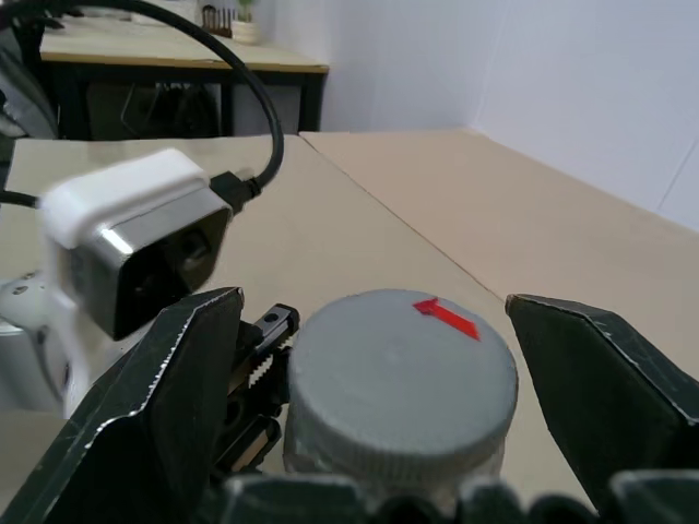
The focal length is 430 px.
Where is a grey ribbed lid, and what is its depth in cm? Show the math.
Location: (399, 382)
Edges: (288, 371), (512, 416)
Apparent size = sqrt((512 - 288)^2 + (416 - 371)^2) = 228 px
Real size ≈ 4.1 cm
Distance = focal length * real size / apparent size = 430 * 4.1 / 228 = 7.7 cm
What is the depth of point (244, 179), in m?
0.16
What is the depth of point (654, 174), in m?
0.60
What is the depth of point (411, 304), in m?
0.09
